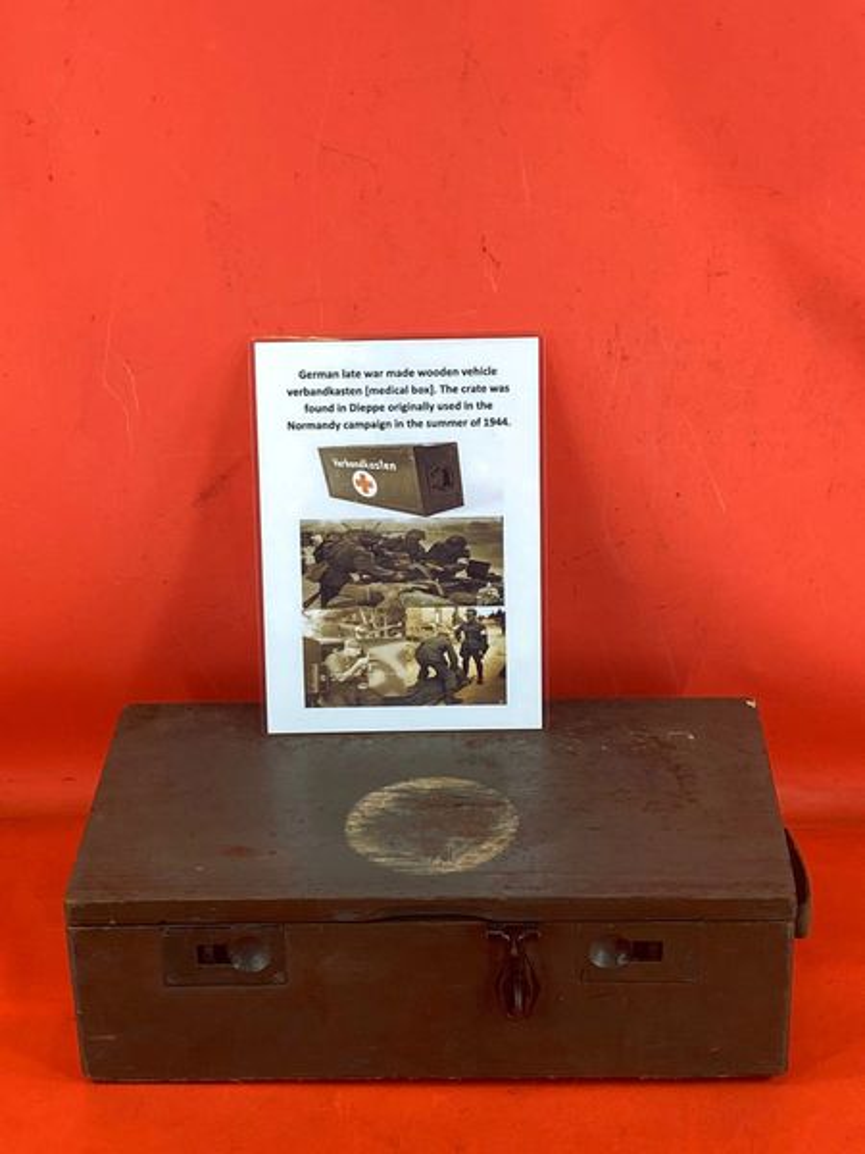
Estimate the actual length of the box lid at x=437, y=820. Answer in a sentence.
Answer: It measures roughly 0.37 meters.
Based on this photo, what's the distance between the metal latch at x=516, y=970 and the box lid at x=437, y=820? Tell me briefly.
Answer: About 0.10 meters.
Determine the length of the wooden box at x=437, y=903. Answer in a sentence.
Answer: I'd guess 0.38 meters.
What's the actual width across the white paper sign at x=400, y=533? Tell me briefly.
Answer: 0.16 meters or so.
What is the real-world size of the metal latch at x=516, y=970 at its longest? Tell me briefly.
Answer: around 0.05 meters
